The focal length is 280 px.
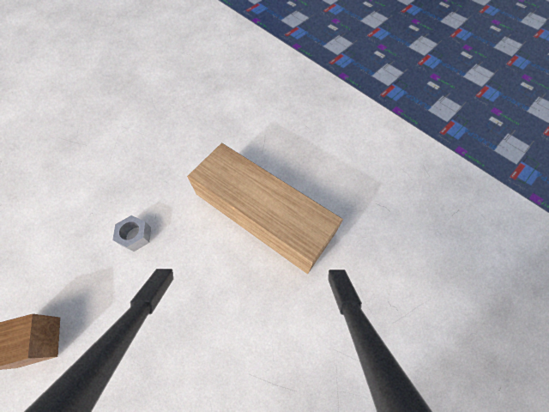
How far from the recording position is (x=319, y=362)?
26.1 cm

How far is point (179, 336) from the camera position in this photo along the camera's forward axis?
270mm

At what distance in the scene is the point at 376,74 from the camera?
5.401ft

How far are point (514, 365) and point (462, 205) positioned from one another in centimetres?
16.5

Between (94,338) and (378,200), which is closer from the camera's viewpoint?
(94,338)

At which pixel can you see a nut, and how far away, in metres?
(127, 227), 0.312 metres

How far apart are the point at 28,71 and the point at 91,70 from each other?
97mm

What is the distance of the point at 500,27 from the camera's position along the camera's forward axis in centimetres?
184.2

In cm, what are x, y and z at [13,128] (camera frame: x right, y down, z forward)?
(-36.0, -10.7, 38.6)

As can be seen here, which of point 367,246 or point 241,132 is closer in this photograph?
point 367,246

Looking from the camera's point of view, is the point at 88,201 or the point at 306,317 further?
the point at 88,201

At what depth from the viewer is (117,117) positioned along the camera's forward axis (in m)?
0.395

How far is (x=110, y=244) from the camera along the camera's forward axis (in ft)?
1.023

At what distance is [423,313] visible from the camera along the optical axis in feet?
0.918

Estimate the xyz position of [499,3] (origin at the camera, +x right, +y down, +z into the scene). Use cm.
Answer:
(158.2, -142.5, 196.8)

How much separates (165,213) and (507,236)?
391 millimetres

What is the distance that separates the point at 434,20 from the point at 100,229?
7.813 ft

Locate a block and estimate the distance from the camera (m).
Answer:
(265,206), 0.284 m

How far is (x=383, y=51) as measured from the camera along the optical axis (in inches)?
68.46
